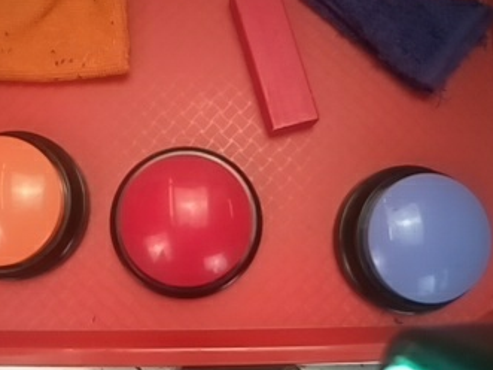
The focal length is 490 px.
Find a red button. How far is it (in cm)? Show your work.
Location: (189, 223)
Endpoints: (137, 167), (234, 276)
Size in the image = √((234 - 137)² + (276 - 167)²) = 146 px
Actual size ≈ 8.0 cm
Depth = focal length × actual size / size in the image = 490 × 8.0 / 146 = 26.8 cm
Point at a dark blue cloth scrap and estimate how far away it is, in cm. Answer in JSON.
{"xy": [404, 23], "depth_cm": 29.1}
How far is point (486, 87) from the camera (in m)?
0.307
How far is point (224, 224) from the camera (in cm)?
26.7
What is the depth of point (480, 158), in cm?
30.4
